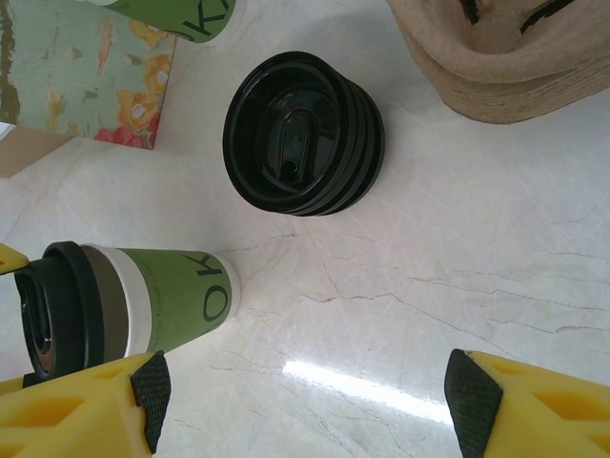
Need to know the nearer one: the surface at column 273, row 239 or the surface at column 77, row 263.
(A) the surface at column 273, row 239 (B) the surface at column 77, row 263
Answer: B
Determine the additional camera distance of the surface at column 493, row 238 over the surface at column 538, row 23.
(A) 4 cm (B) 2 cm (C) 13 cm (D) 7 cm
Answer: D
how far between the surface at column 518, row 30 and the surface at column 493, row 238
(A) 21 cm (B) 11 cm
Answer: B
